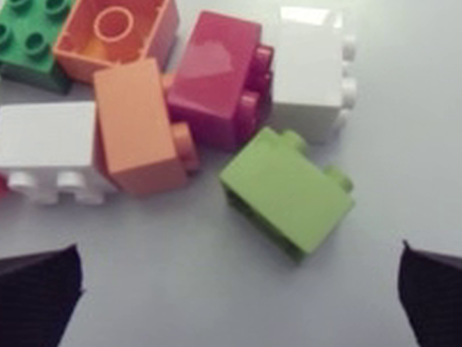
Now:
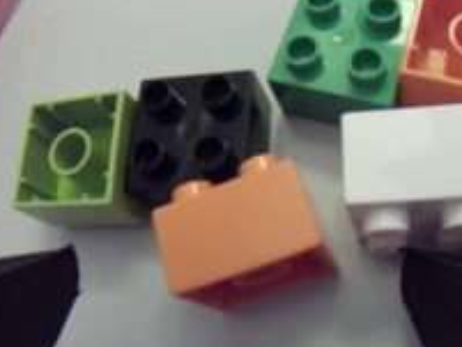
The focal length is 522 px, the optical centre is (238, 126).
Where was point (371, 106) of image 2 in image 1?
[39, 72]
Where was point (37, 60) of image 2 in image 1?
out of view
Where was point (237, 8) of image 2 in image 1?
out of view
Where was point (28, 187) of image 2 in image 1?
out of view
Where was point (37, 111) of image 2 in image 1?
out of view
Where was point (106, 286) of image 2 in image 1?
out of view
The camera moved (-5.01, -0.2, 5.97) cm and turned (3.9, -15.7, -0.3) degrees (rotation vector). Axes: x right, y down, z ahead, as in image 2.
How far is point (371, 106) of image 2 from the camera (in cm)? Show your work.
Match in image 1: (39, 72)
Lens distortion: too large to triangulate
Estimated depth ≈ 11.8 cm
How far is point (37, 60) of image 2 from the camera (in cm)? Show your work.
Match in image 1: out of view, so can't triangulate
Estimated depth ≈ 18.1 cm
